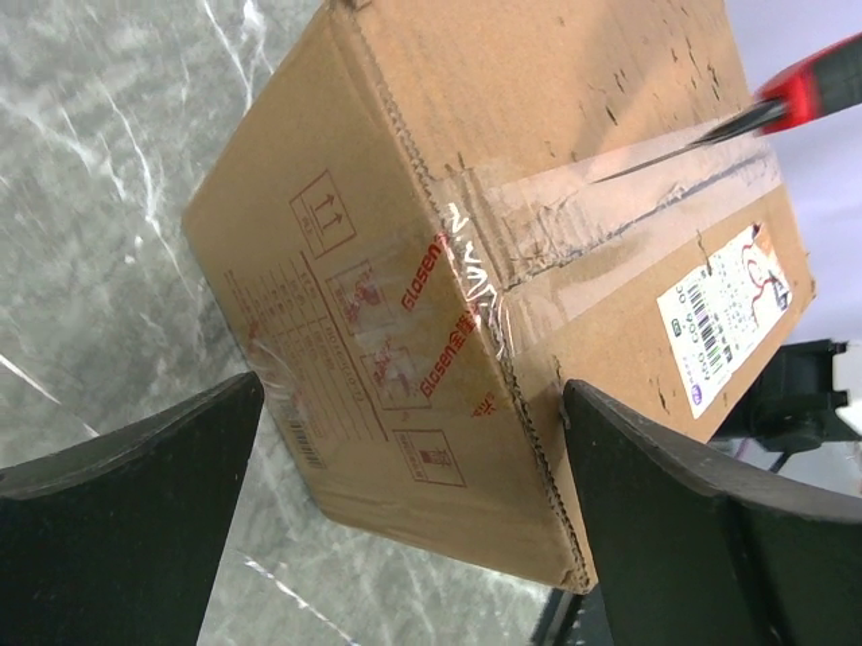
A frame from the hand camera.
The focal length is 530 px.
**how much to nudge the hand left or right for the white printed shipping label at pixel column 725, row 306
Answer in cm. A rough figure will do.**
13 right

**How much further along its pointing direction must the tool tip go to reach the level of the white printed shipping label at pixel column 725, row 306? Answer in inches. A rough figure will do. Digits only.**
3

